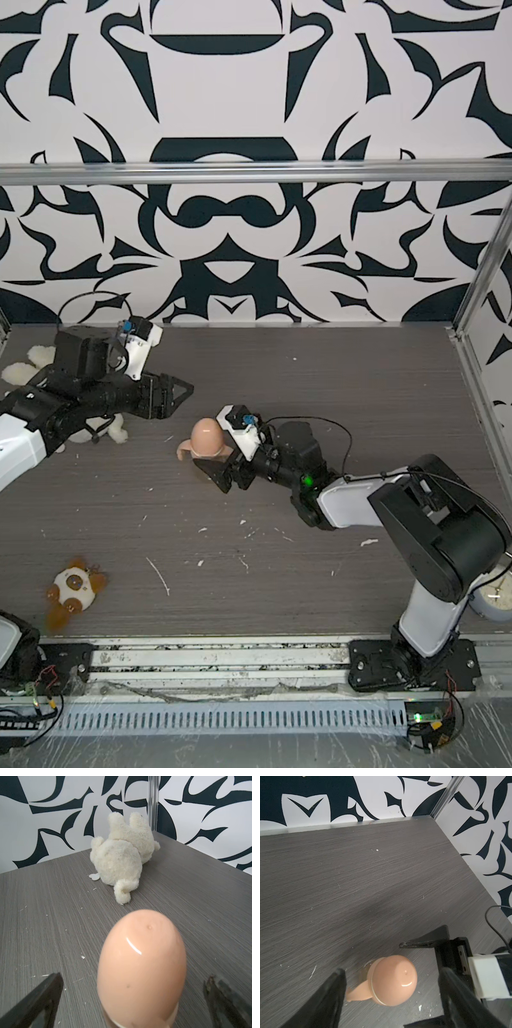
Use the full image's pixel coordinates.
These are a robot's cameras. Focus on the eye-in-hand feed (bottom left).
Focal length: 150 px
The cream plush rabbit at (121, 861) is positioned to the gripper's left.
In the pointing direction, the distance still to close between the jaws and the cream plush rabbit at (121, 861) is 253 millimeters.
